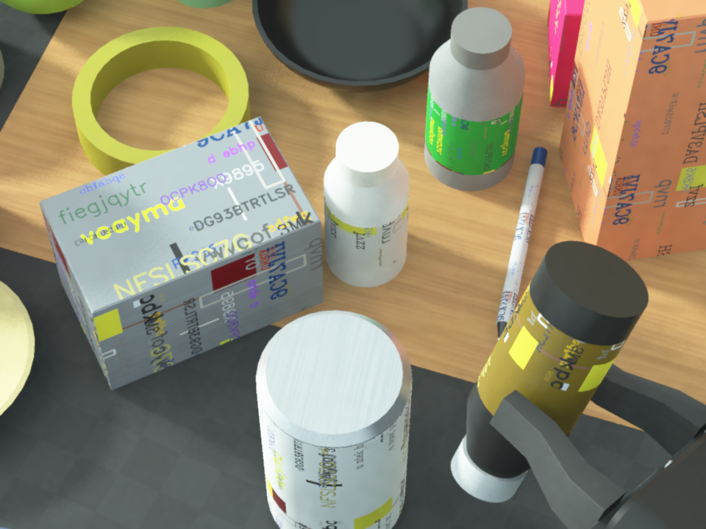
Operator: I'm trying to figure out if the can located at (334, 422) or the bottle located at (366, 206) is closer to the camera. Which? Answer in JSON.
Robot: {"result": "can"}
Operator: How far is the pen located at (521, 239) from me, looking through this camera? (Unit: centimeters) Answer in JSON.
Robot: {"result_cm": 88.1}
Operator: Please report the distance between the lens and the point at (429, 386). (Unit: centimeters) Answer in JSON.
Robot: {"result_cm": 84.4}
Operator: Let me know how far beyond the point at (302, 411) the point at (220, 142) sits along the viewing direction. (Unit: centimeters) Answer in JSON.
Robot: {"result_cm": 13.1}
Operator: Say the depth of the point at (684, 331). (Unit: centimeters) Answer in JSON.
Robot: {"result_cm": 86.0}
